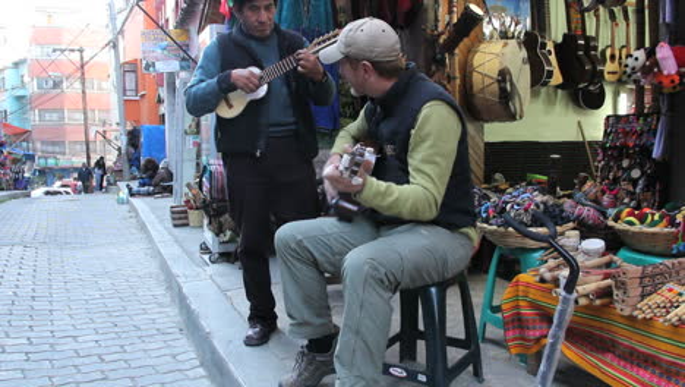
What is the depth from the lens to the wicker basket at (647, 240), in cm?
280.0
